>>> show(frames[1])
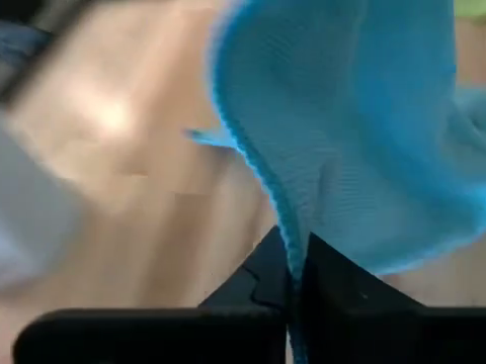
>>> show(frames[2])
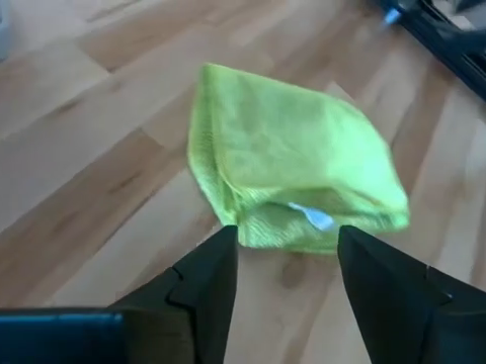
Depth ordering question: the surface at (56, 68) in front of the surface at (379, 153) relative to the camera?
yes

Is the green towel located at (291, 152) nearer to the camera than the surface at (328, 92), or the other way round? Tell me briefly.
The green towel located at (291, 152), it seems.

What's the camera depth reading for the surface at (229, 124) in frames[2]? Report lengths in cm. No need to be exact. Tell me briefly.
26cm from the camera.

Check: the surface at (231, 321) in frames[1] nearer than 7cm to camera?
yes

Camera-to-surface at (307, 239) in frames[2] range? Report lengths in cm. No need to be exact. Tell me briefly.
Around 24cm.

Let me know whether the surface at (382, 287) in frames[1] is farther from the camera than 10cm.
no

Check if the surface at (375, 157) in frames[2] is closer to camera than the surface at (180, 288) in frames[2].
no

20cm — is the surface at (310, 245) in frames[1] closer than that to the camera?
yes

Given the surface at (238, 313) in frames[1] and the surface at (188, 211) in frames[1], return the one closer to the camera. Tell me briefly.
The surface at (238, 313) in frames[1], I think.

